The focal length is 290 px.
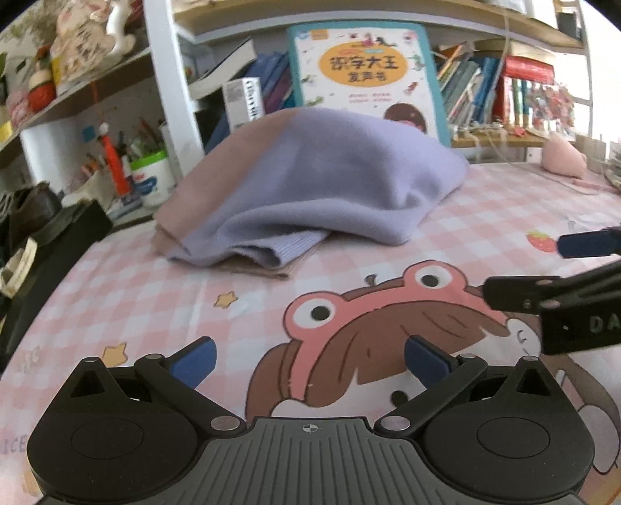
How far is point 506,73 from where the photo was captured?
431 millimetres

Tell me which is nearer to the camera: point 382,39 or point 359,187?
point 359,187

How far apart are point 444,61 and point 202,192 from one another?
1.647 ft

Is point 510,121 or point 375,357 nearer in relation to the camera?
point 375,357

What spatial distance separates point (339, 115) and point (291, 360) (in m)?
0.25

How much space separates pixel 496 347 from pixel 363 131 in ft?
0.79

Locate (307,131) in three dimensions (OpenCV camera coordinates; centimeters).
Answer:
(-0.4, -14.5, 28.7)

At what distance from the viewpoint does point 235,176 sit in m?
0.31

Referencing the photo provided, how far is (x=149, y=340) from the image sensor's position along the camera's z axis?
201 millimetres

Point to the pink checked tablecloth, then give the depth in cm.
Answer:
(128, 295), 25.8 cm

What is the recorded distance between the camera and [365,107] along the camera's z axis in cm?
39.9

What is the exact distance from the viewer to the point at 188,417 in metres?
0.06

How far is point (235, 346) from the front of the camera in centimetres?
18.7

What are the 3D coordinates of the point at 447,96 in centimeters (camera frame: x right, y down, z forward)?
(27.3, -34.2, 46.0)

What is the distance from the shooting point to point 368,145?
281 millimetres

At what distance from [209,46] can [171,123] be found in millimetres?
289

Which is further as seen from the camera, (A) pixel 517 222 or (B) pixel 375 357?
(A) pixel 517 222

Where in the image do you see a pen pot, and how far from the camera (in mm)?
[149,181], 458 mm

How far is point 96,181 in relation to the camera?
0.47 m
